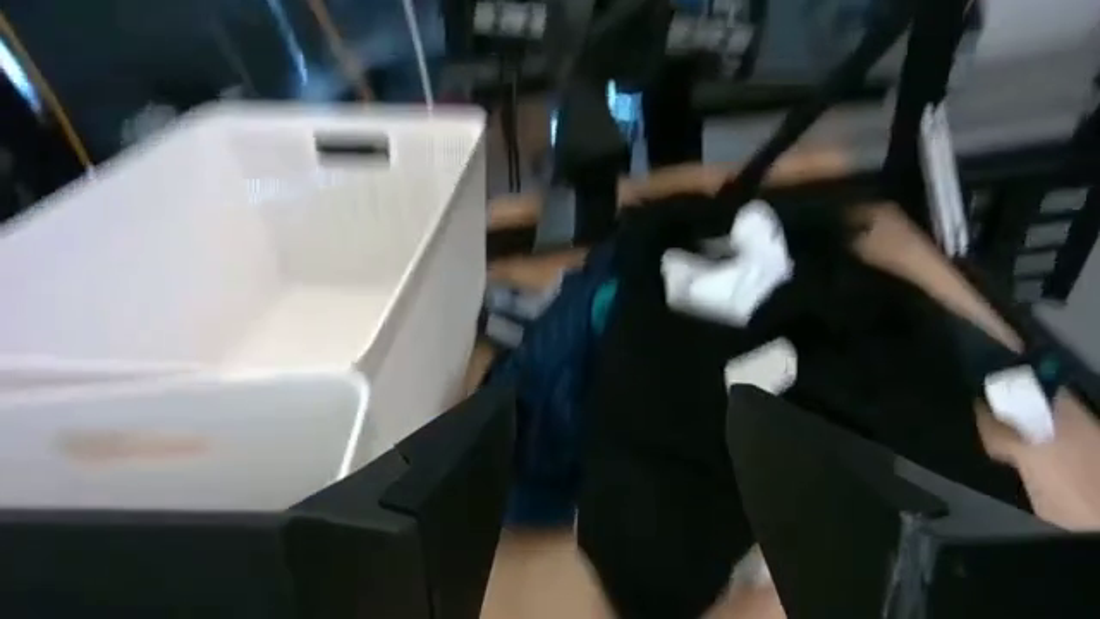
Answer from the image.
Input: The black garment seen at (662, 527) doesn't move. Which way, right or left, does the paper tag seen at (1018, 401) need to travel in the image to reach it?
a: left
b: right
Output: a: left
Input: In the robot's view, is the paper tag wider than 9 cm?
a: Yes
b: No
Output: b: No
Input: Which vertical direction in the image is the paper tag from the black garment seen at (662, 527)? Select up or down.
a: up
b: down
Output: a: up
